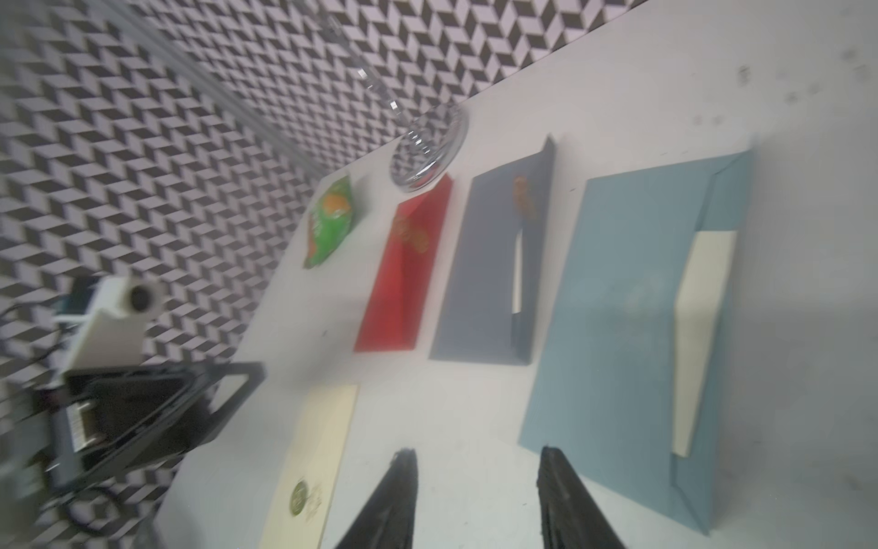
longest side of the envelope near (623, 405)	21.5 cm
distance from camera to the envelope near (623, 405)	18.6 cm
